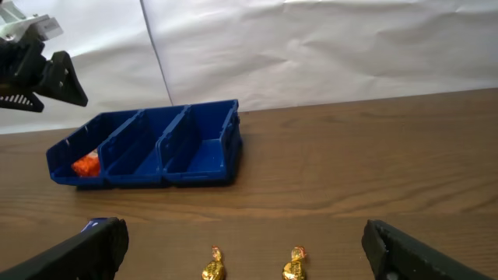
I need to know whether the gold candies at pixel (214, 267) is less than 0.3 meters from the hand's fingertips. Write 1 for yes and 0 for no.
1
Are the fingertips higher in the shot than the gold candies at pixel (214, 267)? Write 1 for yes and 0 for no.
1
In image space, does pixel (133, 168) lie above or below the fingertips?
above
